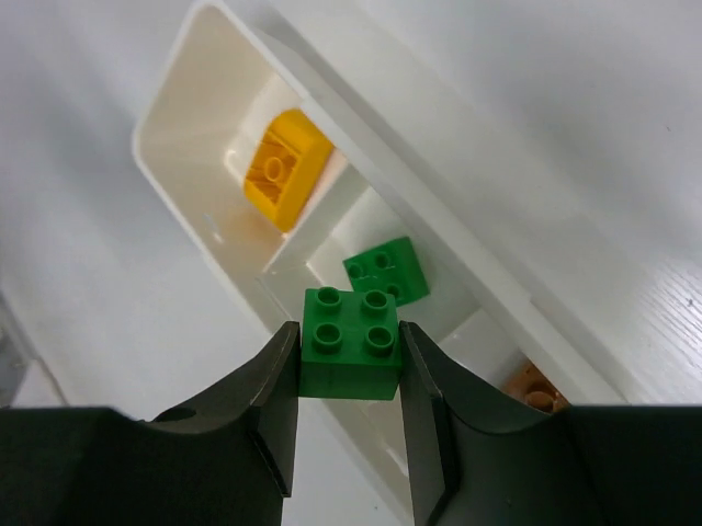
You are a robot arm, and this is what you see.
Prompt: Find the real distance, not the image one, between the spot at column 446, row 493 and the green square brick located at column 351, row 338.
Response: Just about 6.6 cm.

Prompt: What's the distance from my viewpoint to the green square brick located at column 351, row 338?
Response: Close to 13.4 cm.

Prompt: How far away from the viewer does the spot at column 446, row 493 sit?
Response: About 7.2 cm.

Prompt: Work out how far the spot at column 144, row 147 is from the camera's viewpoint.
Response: Looks like 23.6 cm.

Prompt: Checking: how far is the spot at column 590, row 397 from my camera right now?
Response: Estimated at 14.9 cm.

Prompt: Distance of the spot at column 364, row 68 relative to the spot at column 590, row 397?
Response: Around 18.6 cm, point to point.

